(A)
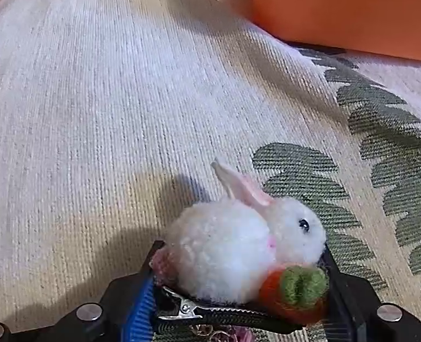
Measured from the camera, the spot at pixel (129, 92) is 17.7 cm away.
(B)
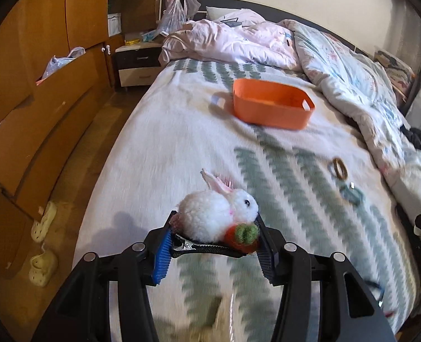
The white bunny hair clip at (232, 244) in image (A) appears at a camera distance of 9.4 cm.
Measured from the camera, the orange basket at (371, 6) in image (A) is 17.1 cm away.
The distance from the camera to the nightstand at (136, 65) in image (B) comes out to 109.9 cm.
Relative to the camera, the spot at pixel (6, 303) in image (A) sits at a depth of 11.4 cm.
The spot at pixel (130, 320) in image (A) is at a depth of 7.6 cm.
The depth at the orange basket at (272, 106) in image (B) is 32.9 cm.
